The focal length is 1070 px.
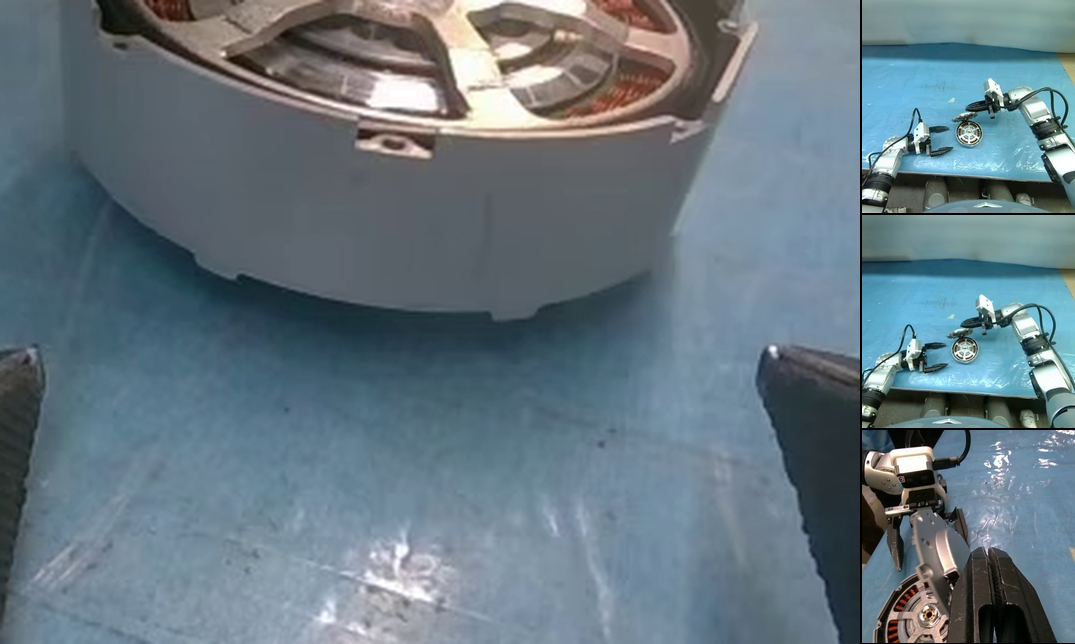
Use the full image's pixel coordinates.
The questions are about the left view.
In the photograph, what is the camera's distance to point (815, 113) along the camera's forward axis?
20.0 cm

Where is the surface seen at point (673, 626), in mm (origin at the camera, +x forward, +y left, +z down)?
(108, -23, 30)

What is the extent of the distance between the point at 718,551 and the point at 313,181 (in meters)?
0.057

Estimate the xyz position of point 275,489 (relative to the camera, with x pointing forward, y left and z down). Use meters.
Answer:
(0.110, 0.016, 0.017)

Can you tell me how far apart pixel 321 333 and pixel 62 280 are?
3.2 cm

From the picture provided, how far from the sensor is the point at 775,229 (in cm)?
16.7

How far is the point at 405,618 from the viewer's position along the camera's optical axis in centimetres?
10.2

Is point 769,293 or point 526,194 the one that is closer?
point 526,194

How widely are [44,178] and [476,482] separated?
2.86 inches

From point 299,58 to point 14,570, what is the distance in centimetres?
6.4

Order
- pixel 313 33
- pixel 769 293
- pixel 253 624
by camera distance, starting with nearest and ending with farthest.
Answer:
pixel 253 624
pixel 313 33
pixel 769 293

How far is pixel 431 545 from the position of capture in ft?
0.358

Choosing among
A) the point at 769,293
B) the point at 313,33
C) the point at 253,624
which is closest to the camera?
the point at 253,624

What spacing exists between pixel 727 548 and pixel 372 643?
0.041 m

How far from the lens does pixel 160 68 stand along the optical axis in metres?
0.112

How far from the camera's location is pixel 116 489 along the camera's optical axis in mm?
105

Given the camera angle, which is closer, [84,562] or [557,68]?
[84,562]

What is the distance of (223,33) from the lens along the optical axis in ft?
0.391

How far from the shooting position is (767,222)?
168 millimetres

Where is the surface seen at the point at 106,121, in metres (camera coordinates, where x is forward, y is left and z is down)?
(0.120, 0.038, -0.023)

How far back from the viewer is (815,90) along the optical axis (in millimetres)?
208

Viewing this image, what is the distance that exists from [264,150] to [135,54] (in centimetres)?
1.9
